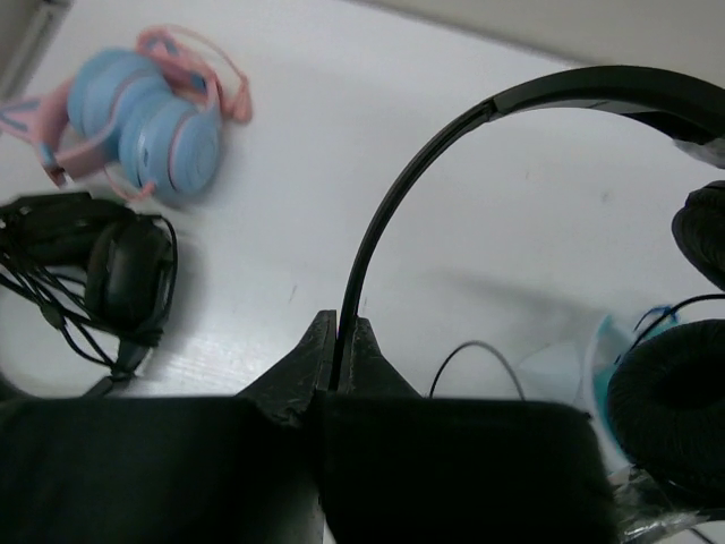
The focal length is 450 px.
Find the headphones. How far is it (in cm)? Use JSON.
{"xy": [127, 255], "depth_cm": 32.2}
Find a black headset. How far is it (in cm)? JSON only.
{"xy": [673, 441], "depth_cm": 14.7}
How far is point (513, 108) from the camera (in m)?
0.118
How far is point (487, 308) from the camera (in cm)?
40.4
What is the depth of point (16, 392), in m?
0.352
